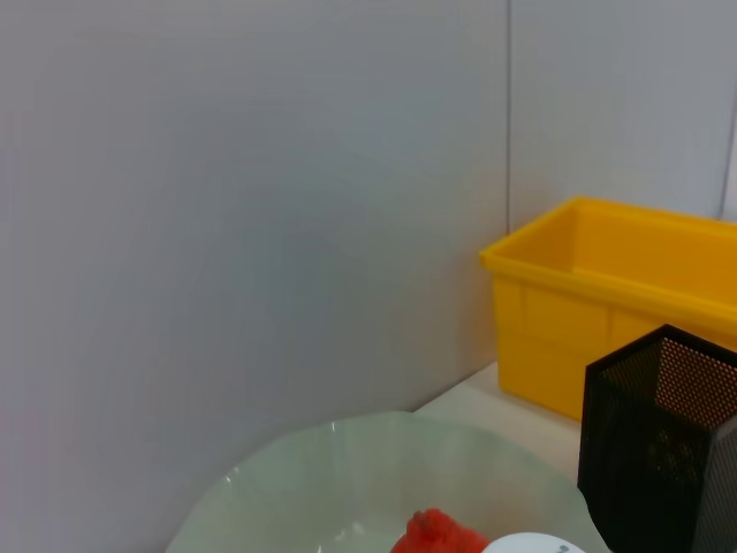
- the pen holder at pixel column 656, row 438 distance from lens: 35 centimeters
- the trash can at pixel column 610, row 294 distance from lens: 44 centimeters
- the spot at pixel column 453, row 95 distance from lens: 47 centimeters
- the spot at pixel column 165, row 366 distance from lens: 37 centimeters
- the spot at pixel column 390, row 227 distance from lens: 46 centimeters
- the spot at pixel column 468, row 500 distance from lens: 41 centimeters
